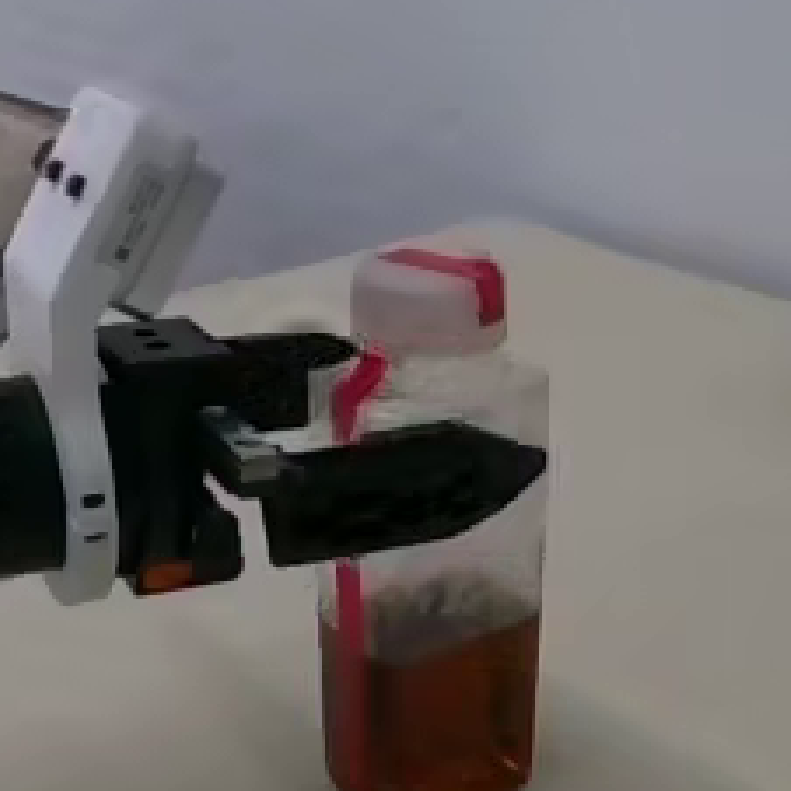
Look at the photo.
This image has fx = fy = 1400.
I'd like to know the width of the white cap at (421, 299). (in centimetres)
2.4 cm
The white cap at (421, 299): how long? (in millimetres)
35 mm
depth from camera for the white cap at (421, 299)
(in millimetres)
314 mm
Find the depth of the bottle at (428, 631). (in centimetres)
35.2 cm
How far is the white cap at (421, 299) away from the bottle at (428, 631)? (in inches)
3.4 in
